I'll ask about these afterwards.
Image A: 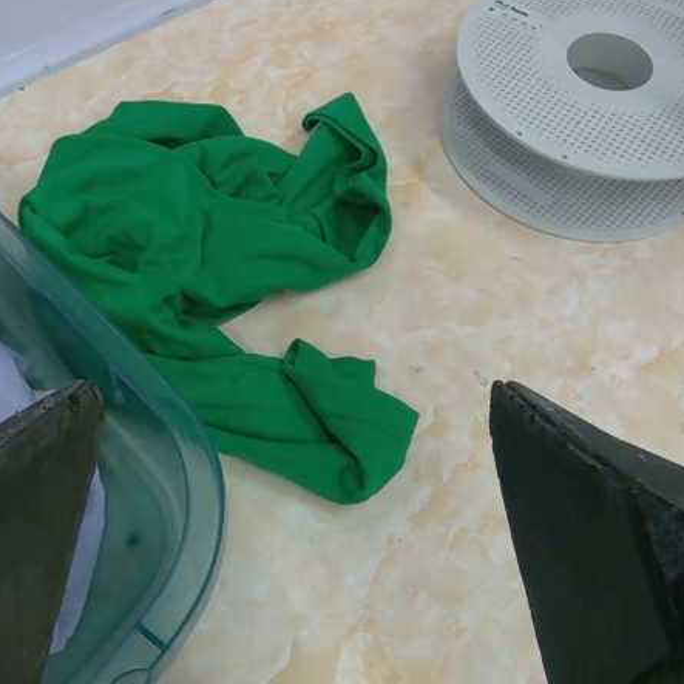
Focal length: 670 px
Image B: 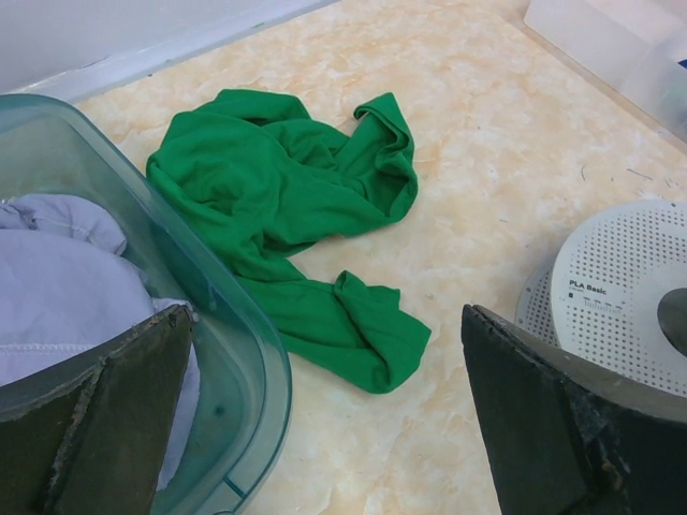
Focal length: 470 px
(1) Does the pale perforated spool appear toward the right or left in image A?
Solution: right
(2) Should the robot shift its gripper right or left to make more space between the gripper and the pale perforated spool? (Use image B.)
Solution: left
